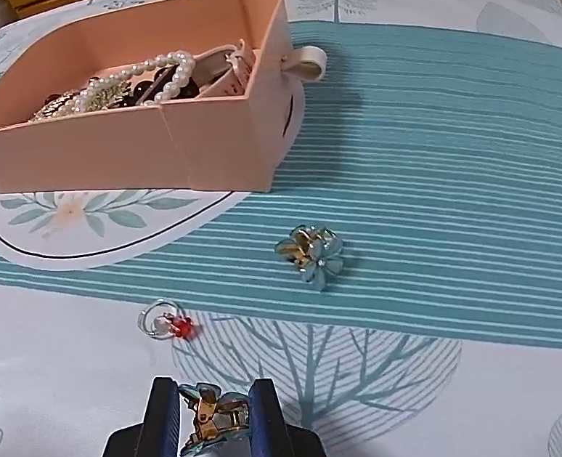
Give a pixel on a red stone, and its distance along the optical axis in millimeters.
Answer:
(185, 329), 154 millimeters

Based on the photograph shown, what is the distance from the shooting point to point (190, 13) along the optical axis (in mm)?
258

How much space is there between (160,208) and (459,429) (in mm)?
150

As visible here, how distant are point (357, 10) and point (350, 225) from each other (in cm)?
21.0

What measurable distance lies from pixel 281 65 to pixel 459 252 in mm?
120

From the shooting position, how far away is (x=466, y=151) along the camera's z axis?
0.197m

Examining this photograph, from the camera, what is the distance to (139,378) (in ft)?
0.470

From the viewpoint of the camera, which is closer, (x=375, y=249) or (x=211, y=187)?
(x=375, y=249)

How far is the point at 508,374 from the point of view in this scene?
130 mm

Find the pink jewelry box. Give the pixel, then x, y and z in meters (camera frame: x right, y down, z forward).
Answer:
[83,158], at (-0.091, -0.035, 0.193)

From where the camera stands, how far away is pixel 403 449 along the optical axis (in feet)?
0.392

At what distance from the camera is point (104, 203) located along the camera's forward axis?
8.01 inches

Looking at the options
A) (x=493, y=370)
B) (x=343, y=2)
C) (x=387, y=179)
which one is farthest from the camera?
(x=343, y=2)

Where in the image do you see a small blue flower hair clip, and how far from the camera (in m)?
(213,419), 0.120 m

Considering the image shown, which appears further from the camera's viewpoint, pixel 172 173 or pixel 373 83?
pixel 373 83

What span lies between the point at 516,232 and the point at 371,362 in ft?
0.279

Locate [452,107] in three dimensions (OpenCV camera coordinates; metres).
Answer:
(0.092, -0.066, 0.220)

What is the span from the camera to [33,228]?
0.658ft

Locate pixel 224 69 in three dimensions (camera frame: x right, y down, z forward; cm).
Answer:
(-2.9, -8.9, 23.6)

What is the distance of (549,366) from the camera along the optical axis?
129 millimetres
